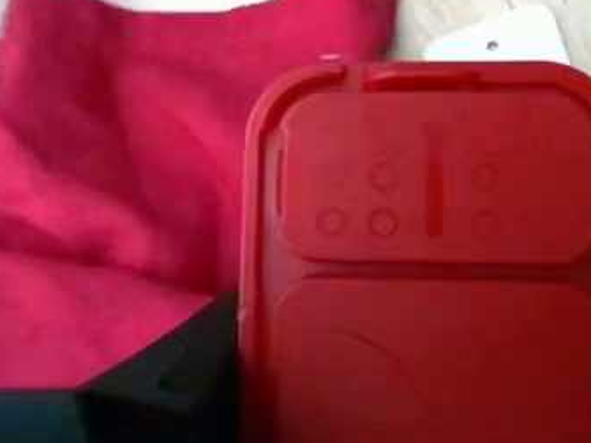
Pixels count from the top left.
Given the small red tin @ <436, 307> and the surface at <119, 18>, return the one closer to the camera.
The small red tin @ <436, 307>
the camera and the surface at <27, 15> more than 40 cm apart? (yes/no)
No
